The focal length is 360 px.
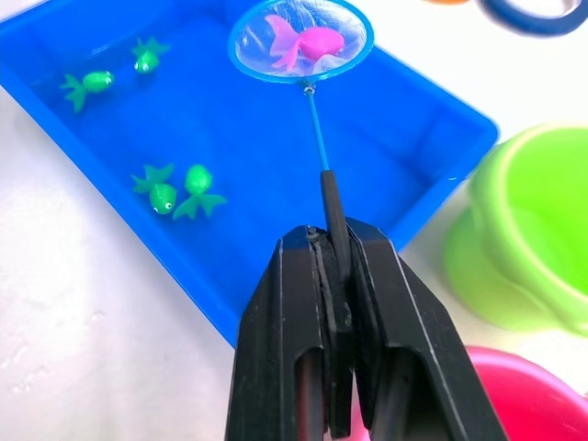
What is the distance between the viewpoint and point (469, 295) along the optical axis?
216mm

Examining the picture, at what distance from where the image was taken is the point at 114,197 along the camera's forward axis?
0.186 meters

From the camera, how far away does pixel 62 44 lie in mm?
258

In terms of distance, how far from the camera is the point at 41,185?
242 mm

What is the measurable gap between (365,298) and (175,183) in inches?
8.05

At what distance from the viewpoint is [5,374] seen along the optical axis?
197 mm

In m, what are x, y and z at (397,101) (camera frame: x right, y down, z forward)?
(0.069, -0.078, 0.239)

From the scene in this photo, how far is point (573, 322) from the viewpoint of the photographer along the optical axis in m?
0.141

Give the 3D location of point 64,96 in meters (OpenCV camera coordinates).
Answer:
(-0.172, -0.091, 0.266)

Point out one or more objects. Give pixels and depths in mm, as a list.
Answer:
- magenta-pink fish (311, 41): 176 mm

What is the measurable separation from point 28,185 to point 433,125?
27.3 centimetres

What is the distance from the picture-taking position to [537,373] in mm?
142

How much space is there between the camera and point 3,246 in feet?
0.737

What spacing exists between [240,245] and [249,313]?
16.7 cm

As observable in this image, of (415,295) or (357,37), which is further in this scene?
(357,37)

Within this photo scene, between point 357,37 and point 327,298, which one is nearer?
point 327,298

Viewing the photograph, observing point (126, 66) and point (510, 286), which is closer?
point (510, 286)

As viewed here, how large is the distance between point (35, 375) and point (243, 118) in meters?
0.206
